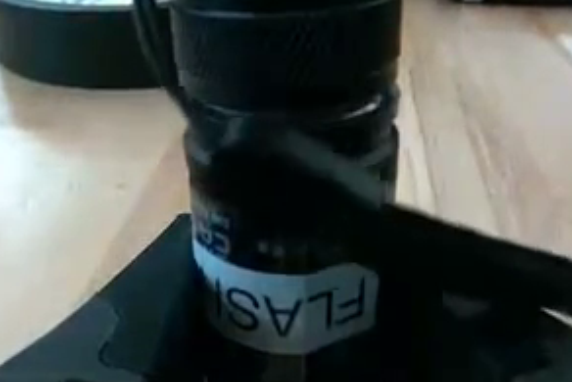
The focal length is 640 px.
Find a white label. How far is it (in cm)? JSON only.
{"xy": [286, 314], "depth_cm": 7.7}
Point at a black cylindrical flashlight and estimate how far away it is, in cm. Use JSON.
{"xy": [286, 20], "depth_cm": 6.6}
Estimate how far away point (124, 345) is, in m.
0.06
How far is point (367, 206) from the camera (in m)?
0.07
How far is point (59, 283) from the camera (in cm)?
18.6
